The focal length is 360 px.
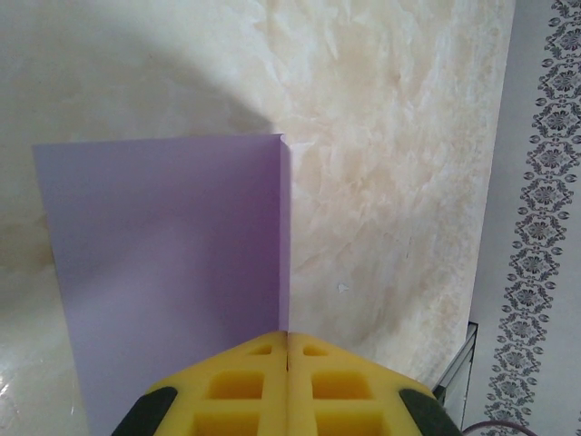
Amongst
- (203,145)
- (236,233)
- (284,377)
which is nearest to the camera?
(284,377)

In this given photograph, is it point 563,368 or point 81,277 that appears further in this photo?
point 563,368

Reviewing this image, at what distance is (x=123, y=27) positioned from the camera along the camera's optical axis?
0.11m

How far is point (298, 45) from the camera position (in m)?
0.17

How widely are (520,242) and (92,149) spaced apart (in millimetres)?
686

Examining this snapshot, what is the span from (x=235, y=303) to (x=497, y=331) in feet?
2.15

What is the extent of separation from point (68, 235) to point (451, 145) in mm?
376

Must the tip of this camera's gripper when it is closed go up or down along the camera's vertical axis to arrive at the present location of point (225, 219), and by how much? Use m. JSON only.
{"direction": "up", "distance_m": 0.035}

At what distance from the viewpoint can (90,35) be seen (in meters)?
0.10

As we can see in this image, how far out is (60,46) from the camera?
9.6 centimetres

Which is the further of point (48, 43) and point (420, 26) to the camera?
point (420, 26)

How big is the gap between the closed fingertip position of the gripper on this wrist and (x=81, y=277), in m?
0.07

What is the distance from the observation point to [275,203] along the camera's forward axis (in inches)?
6.88

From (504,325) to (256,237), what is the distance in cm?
64.9

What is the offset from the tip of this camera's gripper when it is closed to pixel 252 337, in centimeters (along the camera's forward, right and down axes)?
(8.5, -1.7, 2.4)

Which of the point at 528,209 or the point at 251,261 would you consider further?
the point at 528,209

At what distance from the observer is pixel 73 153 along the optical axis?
0.10 meters

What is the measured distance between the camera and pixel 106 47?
4.13 inches

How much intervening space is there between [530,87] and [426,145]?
40.3 cm

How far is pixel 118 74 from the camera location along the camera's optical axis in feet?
0.36

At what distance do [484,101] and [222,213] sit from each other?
44.6cm

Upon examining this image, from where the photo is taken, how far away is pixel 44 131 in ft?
0.32

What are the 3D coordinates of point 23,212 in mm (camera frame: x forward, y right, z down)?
(95, -71, -2)

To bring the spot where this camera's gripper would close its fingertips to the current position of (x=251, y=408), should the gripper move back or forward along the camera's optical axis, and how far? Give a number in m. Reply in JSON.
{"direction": "back", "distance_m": 0.035}

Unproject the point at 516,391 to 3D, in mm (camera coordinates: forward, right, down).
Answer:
(638, 420, 309)

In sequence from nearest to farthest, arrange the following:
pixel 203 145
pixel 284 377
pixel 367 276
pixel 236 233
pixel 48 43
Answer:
pixel 284 377
pixel 48 43
pixel 203 145
pixel 236 233
pixel 367 276

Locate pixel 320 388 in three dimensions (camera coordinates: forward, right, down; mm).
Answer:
(73, 7, 34)
